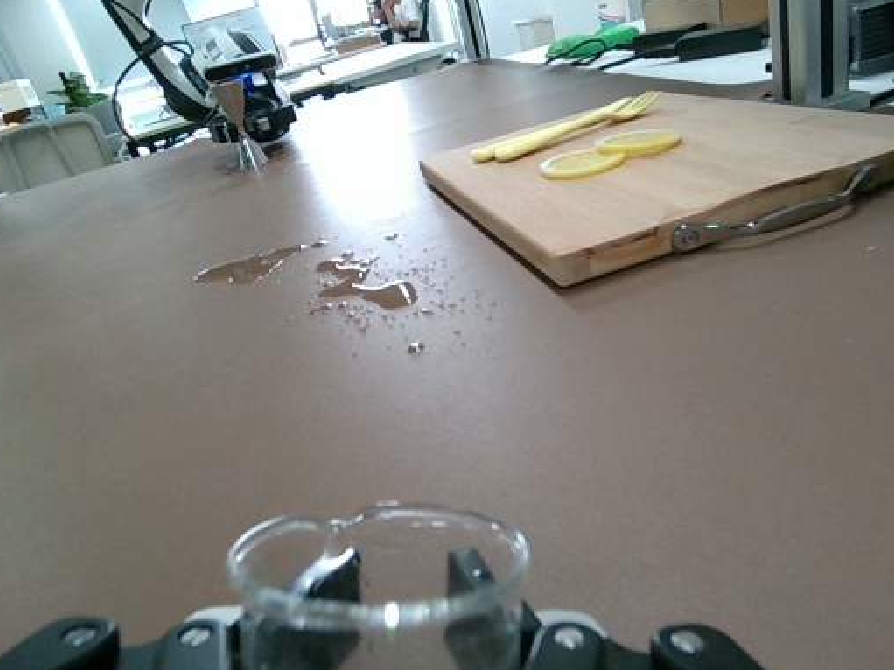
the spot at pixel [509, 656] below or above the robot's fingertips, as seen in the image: below
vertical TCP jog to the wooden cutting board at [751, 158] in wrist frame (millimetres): up 133
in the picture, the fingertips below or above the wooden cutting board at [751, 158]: below
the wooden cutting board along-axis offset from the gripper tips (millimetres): 239
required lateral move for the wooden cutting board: right
